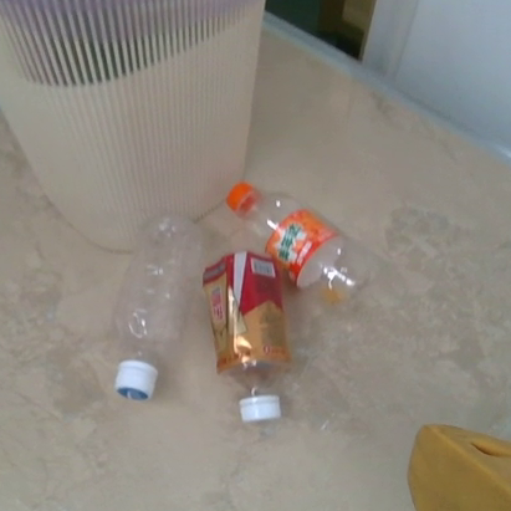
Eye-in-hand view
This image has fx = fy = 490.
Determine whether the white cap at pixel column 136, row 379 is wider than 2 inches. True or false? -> False.
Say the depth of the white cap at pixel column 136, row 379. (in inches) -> 14.6 inches.
